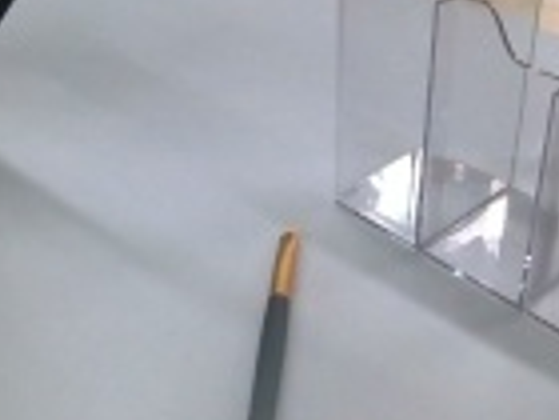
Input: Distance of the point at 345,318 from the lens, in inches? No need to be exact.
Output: Close to 11 inches.
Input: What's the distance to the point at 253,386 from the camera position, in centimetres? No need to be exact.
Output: About 26 centimetres from the camera.
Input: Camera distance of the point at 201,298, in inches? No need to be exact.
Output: It's about 12 inches away.
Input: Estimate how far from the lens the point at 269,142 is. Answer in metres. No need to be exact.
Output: It's about 0.37 metres away.
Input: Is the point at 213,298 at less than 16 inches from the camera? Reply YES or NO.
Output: YES.
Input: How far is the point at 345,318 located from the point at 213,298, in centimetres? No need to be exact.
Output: Straight line: 4 centimetres.
